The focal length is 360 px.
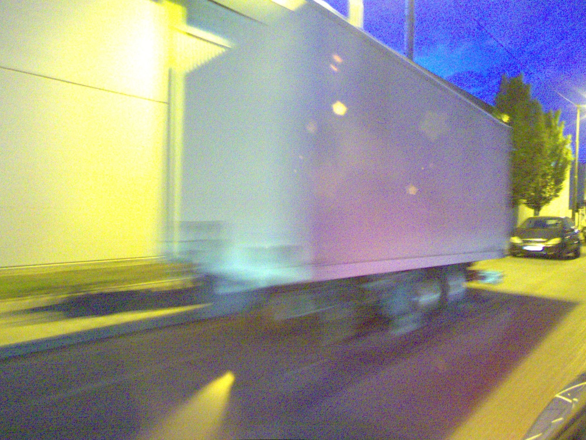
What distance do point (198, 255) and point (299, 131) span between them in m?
1.68

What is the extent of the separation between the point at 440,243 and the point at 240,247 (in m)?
3.00

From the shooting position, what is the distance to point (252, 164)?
3567mm

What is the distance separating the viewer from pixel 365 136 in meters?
3.95

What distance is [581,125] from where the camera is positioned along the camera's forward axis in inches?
1164

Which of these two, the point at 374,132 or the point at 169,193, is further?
the point at 169,193

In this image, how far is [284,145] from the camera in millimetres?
3270

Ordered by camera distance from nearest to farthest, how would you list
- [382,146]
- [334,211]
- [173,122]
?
[334,211] → [382,146] → [173,122]

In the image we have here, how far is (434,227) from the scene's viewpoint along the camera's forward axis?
16.8ft

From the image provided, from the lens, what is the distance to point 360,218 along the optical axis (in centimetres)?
389

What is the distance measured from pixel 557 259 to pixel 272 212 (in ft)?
44.8

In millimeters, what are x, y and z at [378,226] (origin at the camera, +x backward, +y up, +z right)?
(-4119, -67, 946)

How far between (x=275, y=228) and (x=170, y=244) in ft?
6.92

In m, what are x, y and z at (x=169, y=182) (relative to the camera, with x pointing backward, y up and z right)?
(-4.86, 0.50, -1.69)

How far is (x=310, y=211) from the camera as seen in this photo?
3352 mm

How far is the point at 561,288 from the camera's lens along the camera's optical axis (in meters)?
7.71

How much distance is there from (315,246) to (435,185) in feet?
8.35

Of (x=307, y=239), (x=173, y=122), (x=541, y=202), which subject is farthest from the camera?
(x=541, y=202)

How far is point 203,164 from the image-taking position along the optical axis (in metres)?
4.23

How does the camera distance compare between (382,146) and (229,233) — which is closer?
(229,233)

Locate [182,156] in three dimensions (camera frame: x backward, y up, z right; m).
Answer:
(-4.61, 0.79, -1.43)

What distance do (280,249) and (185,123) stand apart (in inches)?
92.2

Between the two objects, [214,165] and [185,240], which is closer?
[185,240]
